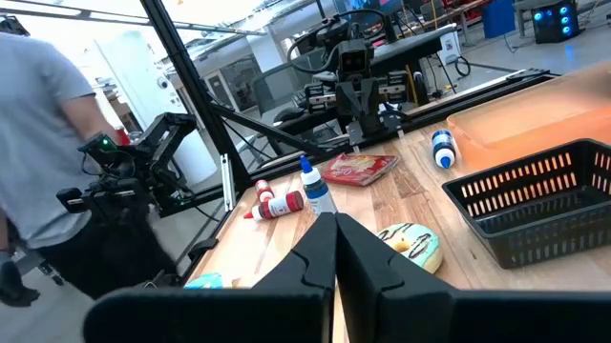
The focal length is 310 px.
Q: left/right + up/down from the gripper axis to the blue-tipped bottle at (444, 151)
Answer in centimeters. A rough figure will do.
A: 21cm right / 9cm down
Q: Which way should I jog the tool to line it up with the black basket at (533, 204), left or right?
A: right
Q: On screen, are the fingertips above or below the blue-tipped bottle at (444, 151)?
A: below
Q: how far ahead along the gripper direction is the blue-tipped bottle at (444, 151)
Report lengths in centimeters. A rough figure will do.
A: 38cm
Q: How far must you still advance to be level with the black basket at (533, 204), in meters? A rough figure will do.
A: 0.21m
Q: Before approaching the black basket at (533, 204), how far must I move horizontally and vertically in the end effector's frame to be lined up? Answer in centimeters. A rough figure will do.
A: 24cm right / 10cm down
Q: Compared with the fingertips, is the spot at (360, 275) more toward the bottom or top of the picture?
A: bottom
